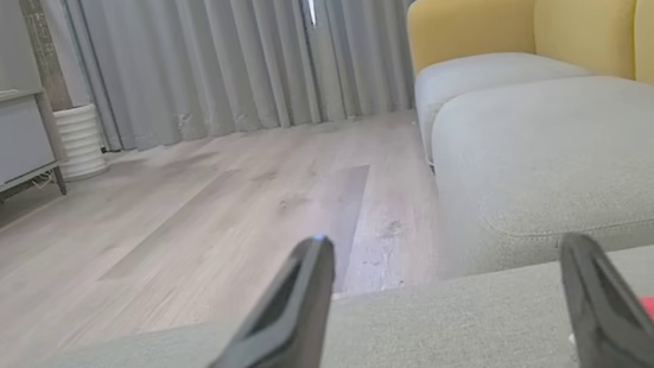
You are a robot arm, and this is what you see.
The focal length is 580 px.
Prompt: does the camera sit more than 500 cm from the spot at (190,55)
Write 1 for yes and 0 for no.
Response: 0

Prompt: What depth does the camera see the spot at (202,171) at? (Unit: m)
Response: 2.917 m

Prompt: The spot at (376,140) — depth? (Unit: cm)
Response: 287.7 cm

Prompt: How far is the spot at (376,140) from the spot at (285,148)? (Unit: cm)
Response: 50.4 cm

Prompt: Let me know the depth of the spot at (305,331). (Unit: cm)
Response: 8.6 cm

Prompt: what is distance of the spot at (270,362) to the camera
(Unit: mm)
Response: 78 mm

